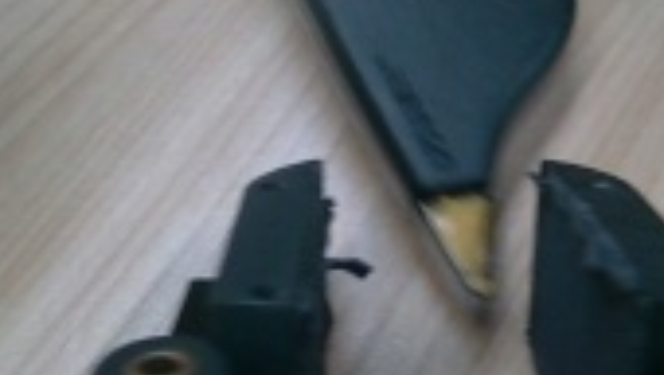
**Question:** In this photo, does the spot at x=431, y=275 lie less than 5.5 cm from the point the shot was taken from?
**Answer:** No

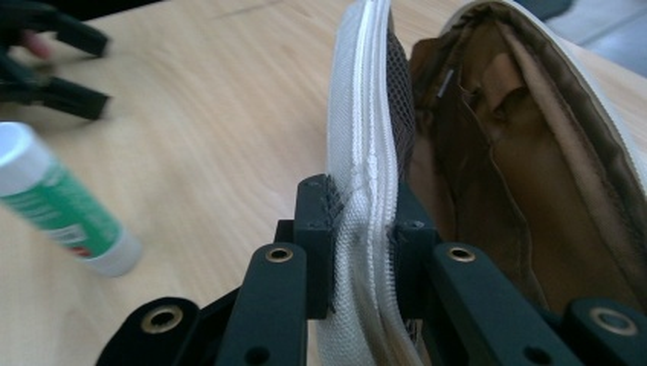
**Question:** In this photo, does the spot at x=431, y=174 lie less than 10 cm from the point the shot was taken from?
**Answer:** No

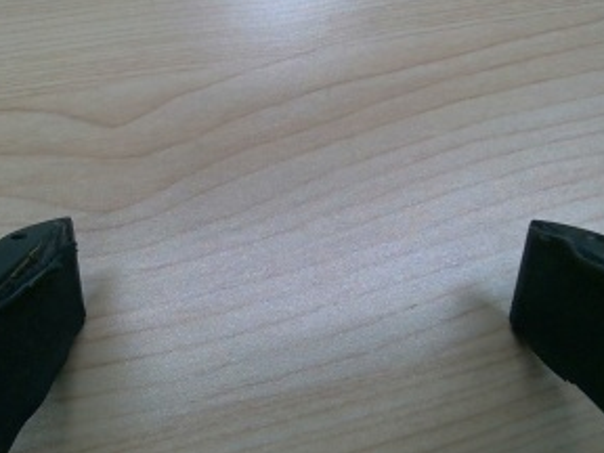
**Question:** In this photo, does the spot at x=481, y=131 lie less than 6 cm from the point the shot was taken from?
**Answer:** No

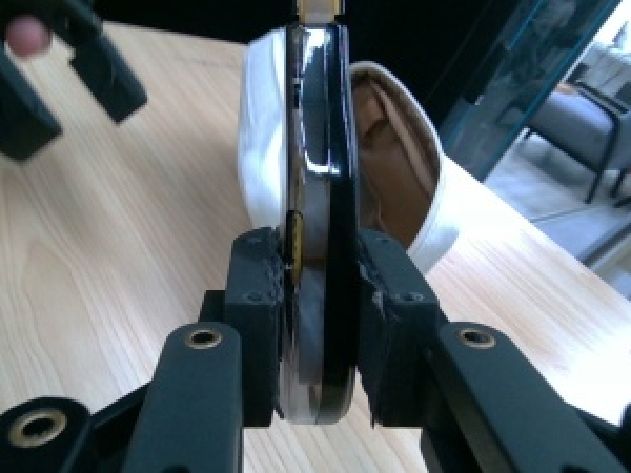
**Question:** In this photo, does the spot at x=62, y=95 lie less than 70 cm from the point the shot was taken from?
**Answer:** Yes

